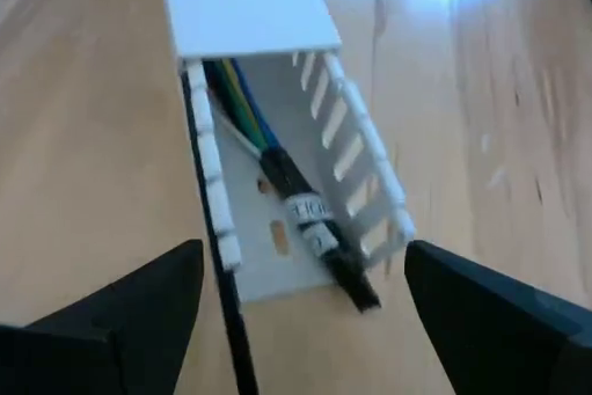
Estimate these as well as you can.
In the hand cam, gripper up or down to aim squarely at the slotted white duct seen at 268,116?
up
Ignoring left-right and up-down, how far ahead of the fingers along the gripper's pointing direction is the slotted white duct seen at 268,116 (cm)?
6.5
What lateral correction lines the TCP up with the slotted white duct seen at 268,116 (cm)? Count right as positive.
-0.6
